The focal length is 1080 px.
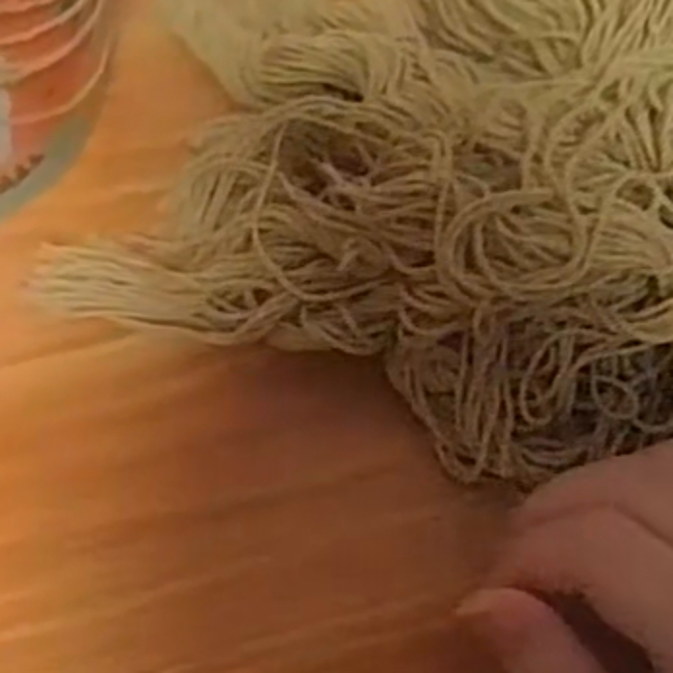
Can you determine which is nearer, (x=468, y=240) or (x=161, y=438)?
(x=468, y=240)

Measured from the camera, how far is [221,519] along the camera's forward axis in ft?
1.058

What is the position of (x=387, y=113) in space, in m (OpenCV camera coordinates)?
(0.016, -0.070, 0.336)

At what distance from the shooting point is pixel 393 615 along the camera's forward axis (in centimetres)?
30.3

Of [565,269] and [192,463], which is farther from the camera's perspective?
[192,463]

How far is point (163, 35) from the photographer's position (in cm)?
38.3

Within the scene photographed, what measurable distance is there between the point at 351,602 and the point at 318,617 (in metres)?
0.010

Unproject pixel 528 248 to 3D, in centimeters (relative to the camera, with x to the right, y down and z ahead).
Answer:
(5.1, -2.4, 29.6)

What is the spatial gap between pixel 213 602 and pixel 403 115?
6.23 inches

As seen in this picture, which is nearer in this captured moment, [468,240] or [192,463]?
[468,240]

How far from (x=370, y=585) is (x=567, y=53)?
0.174m

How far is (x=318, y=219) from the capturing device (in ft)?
1.051

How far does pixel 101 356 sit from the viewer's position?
13.47 inches

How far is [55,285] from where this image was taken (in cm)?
33.8

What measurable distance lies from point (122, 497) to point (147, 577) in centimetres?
2.6

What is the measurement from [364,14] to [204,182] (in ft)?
0.272

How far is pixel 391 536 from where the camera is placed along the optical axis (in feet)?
1.031

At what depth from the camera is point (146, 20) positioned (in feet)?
1.253

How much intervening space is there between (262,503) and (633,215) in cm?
13.4

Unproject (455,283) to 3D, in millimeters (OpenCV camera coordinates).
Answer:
(32, -15, 297)

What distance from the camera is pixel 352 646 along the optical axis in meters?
0.303
